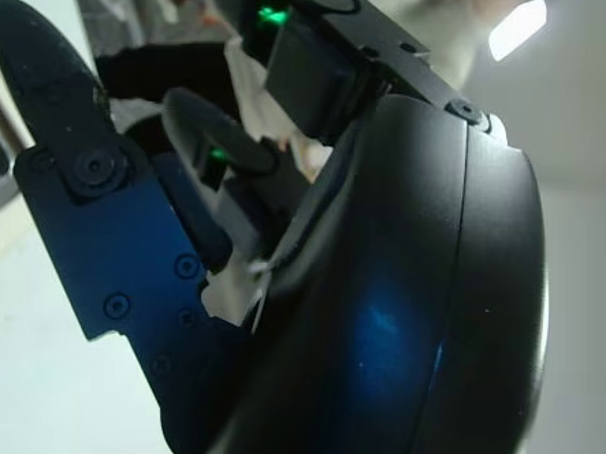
Operator: Between the spot at (55, 436) and the spot at (171, 268), how far is it (mm)? Reply in plain English.
Robot: About 427 mm apart.
Operator: Range to the spot at (55, 436) (mm)? Reply in plain English.
Robot: 386 mm or so.
Operator: Compute the depth of the spot at (151, 261) in camera coordinates. [mm] Reply in plain English.
Robot: It's 71 mm away.
